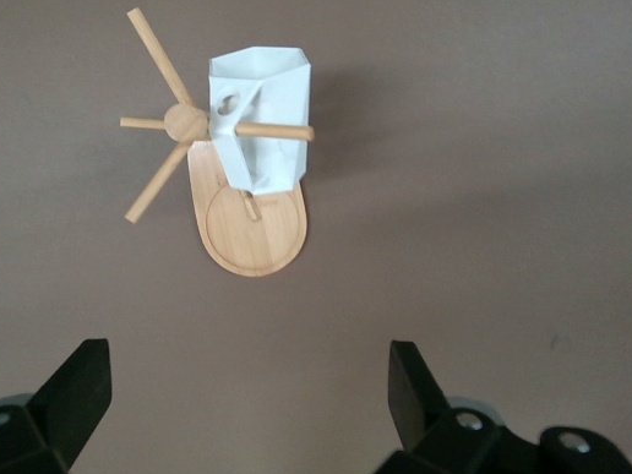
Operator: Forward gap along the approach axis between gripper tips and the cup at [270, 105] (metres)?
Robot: 0.183 m
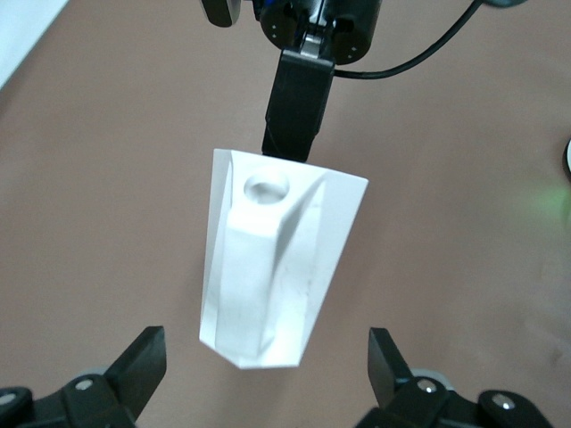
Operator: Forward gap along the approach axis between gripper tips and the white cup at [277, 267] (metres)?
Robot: 0.067 m
